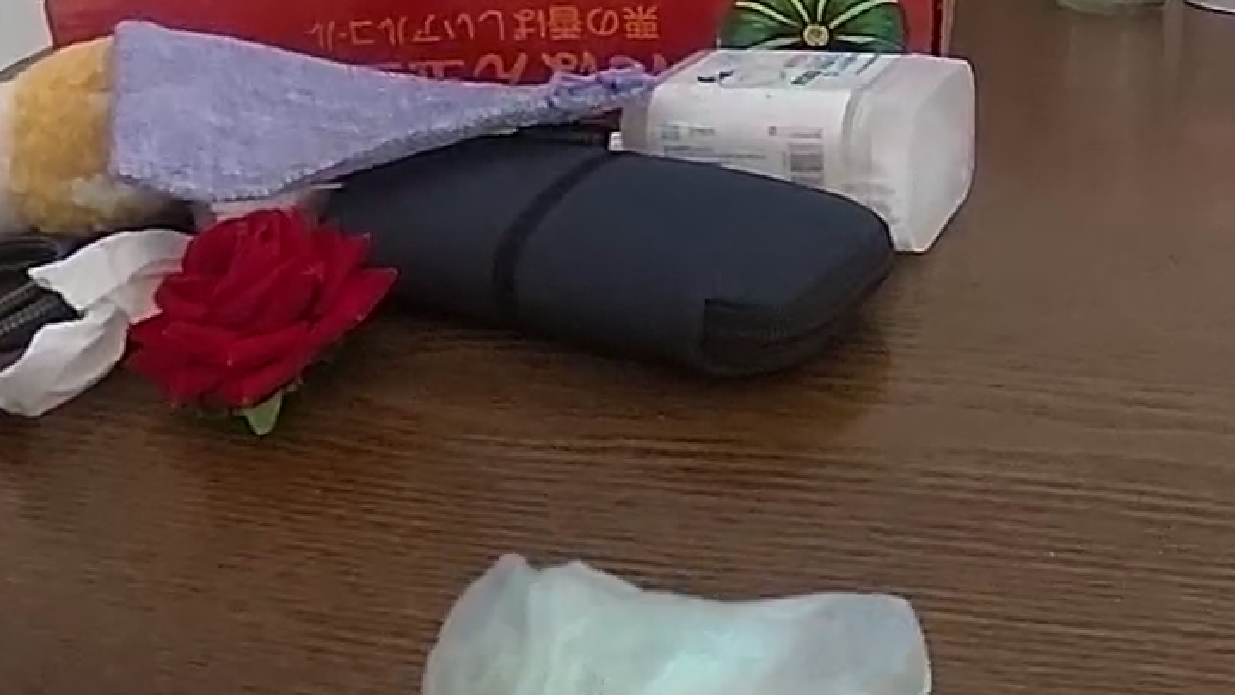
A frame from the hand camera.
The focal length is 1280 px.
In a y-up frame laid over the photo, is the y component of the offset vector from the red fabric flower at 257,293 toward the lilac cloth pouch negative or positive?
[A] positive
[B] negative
A
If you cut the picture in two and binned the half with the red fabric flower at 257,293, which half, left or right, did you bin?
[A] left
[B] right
A
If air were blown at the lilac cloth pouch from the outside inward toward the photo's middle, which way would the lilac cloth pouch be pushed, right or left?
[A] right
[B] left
A
